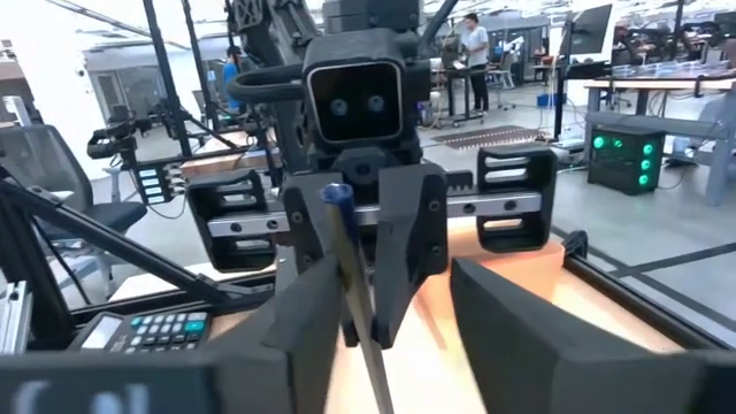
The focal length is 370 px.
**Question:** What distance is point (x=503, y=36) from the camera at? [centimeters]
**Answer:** Depth: 534.2 centimeters.

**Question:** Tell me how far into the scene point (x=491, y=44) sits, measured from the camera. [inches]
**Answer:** I'd say 210.9 inches.

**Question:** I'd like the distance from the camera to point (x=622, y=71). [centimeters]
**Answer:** Somewhere near 328.7 centimeters.

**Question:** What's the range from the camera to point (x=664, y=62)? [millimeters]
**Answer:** Somewhere near 3107 millimeters.

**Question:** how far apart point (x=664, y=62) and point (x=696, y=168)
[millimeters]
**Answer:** Roughly 951 millimeters.

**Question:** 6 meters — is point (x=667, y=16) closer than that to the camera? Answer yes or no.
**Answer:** Yes

